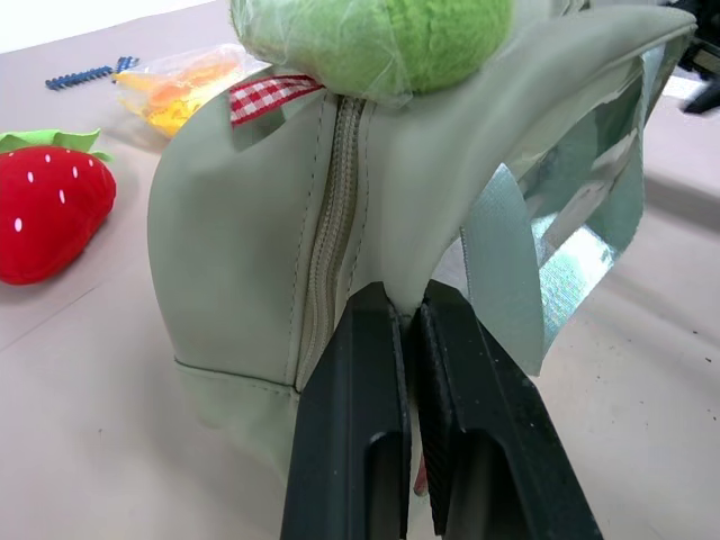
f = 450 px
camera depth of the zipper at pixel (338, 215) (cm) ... 10.4
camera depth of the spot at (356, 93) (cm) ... 9.0
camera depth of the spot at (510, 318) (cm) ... 12.0
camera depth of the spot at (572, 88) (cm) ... 9.5
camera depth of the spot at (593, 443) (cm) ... 20.8
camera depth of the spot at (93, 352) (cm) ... 21.6
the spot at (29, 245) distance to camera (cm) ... 22.6
